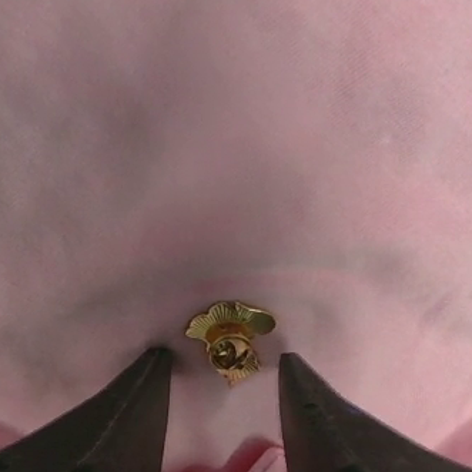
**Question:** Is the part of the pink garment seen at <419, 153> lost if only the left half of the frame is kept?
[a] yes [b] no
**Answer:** [a]

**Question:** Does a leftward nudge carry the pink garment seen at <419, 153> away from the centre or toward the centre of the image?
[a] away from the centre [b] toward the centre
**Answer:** [b]

